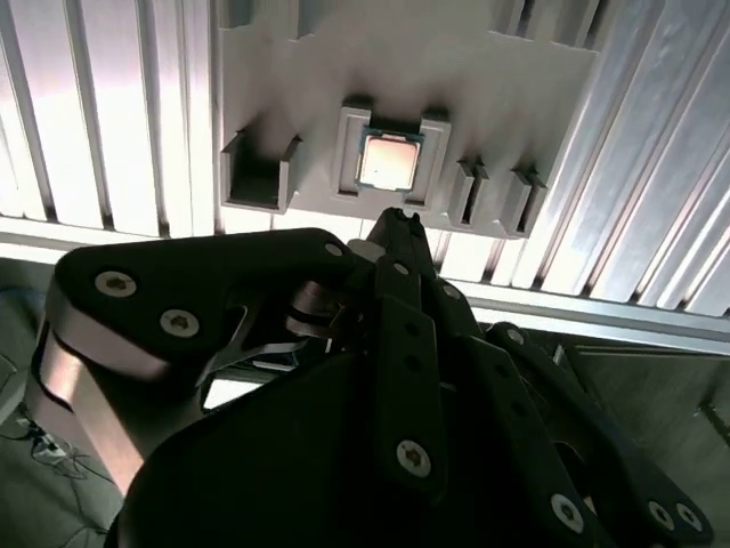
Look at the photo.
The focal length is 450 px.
Question: The surface at (567, 162) and the surface at (45, 243): which of them is farther from the lens?
(1) the surface at (45, 243)
(2) the surface at (567, 162)
Answer: (1)

Question: The surface at (108, 35) closer than 20 inches to the lens?
(1) No
(2) Yes
Answer: (2)

Question: how far the surface at (108, 35) from the surface at (618, 285)
(1) 7.6 inches
(2) 14.9 inches
(3) 29.2 inches
Answer: (2)

Question: How far does the camera sit from the surface at (617, 152)?
(1) 6.8 inches
(2) 11.2 inches
(3) 18.5 inches
(4) 4.1 inches
Answer: (2)

Question: the depth at the surface at (618, 285)?
(1) 27.7 inches
(2) 13.4 inches
Answer: (2)

Question: The surface at (484, 297) nearer to the lens than the surface at (427, 336)?
(1) Yes
(2) No
Answer: (2)

Question: Measure the straight-line distance from the surface at (567, 162) to the surface at (617, 152).
(1) 0.8 inches
(2) 1.2 inches
Answer: (2)

